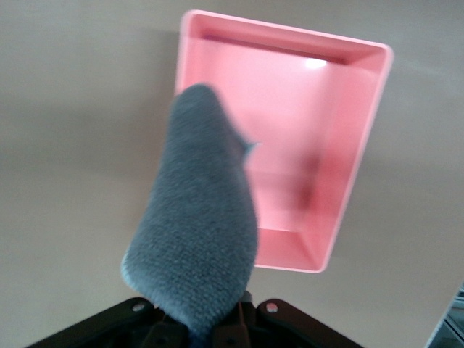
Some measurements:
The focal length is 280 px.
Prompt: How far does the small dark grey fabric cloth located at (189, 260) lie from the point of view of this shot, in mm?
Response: Close to 112 mm.

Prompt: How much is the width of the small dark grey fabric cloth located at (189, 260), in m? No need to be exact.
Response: 0.06 m or so.

